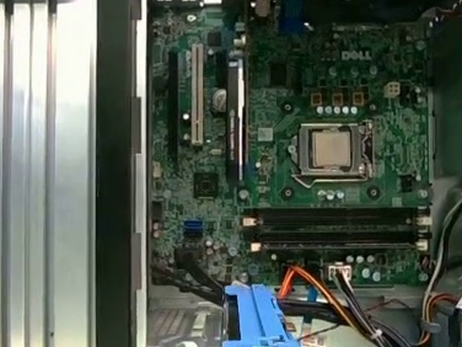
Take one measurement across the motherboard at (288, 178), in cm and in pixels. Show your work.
Physical size ≈ 20.8 cm
Opposite edges: (285, 267), (294, 26)
Size in pixels = √((294 − 285)² + (267 − 26)²) = 241 px
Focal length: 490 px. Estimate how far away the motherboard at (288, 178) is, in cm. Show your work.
Depth = focal length × physical size ÷ size in pixels = 490 × 20.8 ÷ 241 = 42.3 cm
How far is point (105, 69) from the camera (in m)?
0.270
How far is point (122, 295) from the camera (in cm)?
26.6
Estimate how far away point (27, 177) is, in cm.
44.2
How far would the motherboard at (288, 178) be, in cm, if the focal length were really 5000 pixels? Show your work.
Depth = focal length × physical size ÷ size in pixels = 5000 × 20.8 ÷ 241 = 431.5 cm
